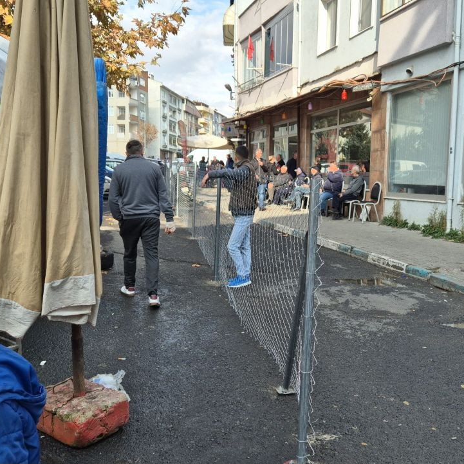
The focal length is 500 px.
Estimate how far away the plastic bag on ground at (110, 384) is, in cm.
335.2
